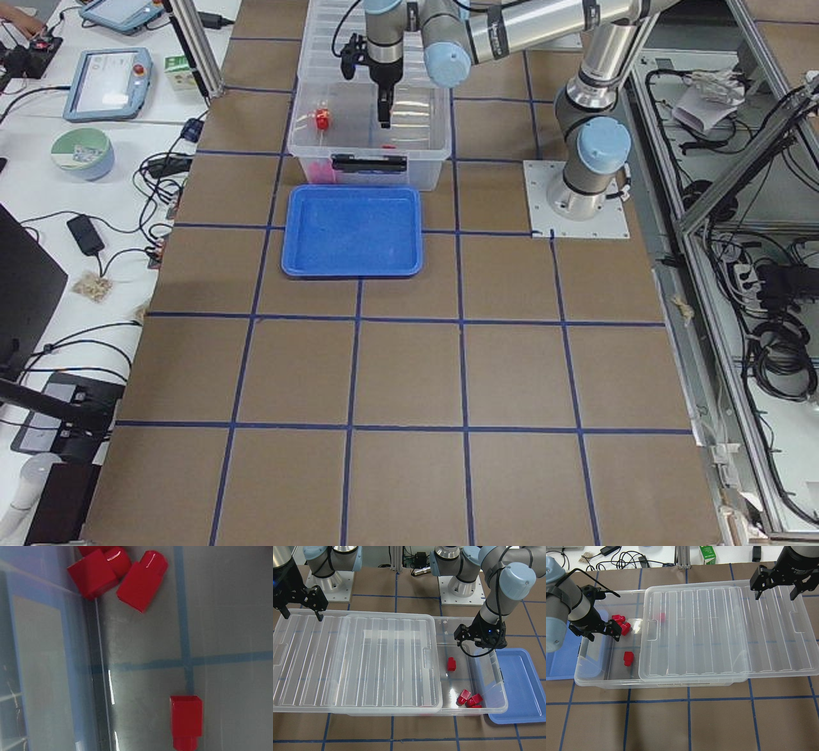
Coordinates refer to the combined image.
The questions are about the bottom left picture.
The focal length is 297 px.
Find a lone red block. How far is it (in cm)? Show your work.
Location: (186, 721)
Endpoints: (171, 724), (202, 724)
Apparent size = 202 - 171 = 31 px
Actual size ≈ 3.2 cm
Distance = focal length · actual size / apparent size = 297 · 3.2 / 31 = 30.7 cm
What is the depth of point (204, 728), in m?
0.342
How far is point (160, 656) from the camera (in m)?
0.328
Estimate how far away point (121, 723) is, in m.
0.337
